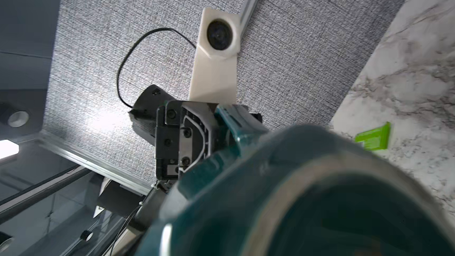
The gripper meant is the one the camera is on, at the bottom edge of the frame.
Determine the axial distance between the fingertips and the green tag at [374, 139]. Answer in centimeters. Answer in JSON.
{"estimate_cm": 25.8}
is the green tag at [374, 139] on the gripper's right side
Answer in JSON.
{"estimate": true}
